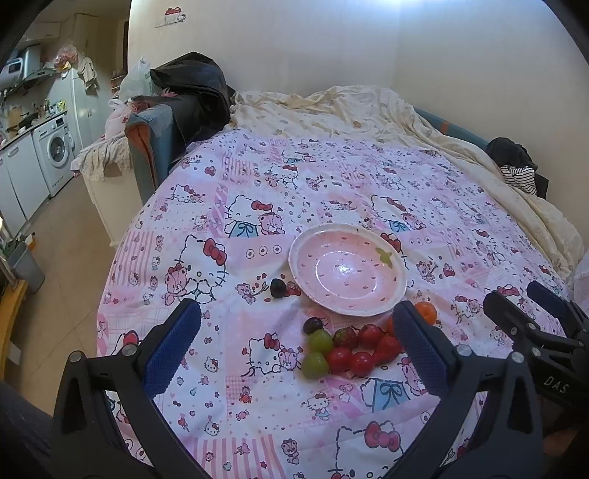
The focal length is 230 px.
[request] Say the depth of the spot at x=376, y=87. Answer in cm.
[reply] Looks like 134.6 centimetres.
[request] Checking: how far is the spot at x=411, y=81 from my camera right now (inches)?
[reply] Its depth is about 49.1 inches.
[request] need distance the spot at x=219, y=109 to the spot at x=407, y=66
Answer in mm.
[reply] About 1445 millimetres, straight-line.
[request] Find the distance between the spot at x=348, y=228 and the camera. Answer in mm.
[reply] Looks like 427 millimetres.
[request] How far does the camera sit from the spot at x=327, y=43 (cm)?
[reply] 120.6 centimetres, roughly.
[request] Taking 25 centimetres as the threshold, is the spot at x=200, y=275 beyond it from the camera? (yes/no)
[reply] Yes
